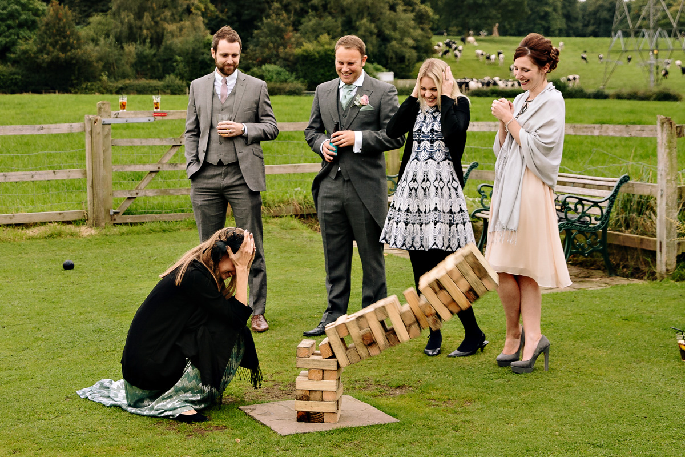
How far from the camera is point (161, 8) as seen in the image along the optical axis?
51.1 m

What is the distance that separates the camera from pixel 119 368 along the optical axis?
15.4 feet

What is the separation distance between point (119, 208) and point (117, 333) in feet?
15.4

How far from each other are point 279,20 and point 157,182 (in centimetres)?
4352

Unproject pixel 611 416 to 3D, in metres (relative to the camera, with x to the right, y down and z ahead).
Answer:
(1.46, 1.02, 3.82)

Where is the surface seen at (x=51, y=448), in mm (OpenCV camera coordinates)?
(-1439, 1086, 3477)

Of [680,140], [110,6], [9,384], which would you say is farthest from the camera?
[110,6]

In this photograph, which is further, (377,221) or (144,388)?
(377,221)

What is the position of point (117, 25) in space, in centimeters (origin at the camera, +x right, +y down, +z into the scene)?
(-1582, -1425, 4934)

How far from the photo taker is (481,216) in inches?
310

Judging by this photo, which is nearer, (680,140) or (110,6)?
(680,140)

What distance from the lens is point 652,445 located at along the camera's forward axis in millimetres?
3432

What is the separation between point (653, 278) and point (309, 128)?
4011mm

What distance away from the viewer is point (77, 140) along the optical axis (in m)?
17.4

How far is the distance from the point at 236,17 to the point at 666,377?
58.6 m

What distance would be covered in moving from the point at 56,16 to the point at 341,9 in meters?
21.6

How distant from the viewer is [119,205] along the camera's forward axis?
10.1m

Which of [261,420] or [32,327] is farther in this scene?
[32,327]

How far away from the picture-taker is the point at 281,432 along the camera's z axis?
364 centimetres

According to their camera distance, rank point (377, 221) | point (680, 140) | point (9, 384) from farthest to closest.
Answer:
point (680, 140), point (377, 221), point (9, 384)

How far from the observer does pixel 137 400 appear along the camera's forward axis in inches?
155

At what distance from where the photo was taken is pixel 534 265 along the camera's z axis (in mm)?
4457

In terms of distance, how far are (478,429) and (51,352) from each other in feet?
10.2
